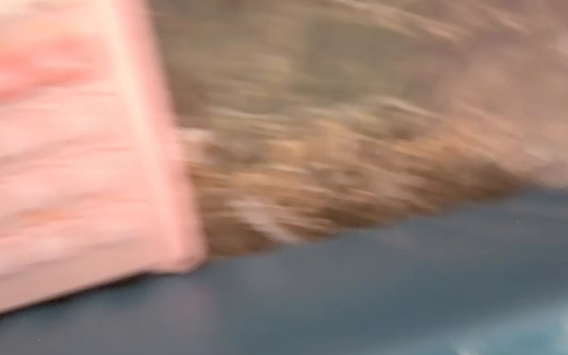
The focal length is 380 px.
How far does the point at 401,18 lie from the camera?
0.102m

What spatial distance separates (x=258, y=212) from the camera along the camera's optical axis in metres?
0.099

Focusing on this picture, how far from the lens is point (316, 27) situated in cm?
9.6

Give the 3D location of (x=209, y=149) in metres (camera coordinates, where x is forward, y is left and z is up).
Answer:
(0.093, 0.019, 0.006)

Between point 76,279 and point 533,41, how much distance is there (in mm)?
124

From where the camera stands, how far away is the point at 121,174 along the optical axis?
74 mm

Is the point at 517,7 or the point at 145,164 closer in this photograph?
the point at 145,164

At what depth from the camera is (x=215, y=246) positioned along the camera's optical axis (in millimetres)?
97

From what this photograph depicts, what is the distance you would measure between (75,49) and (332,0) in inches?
2.34

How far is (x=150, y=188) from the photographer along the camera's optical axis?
77 mm

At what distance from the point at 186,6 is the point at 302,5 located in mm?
27

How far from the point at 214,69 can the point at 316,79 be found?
0.083ft

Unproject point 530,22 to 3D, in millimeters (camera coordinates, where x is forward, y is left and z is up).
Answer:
(112, -60, 36)

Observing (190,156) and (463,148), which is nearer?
(190,156)

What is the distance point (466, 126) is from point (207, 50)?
7.0cm

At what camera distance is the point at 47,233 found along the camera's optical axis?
0.232 feet

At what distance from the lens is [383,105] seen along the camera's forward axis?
0.104 metres

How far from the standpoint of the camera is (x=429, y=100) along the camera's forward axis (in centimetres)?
10.7

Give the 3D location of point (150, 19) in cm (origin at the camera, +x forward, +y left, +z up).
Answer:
(8.5, 3.1, 3.4)

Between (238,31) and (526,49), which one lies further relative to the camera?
(526,49)
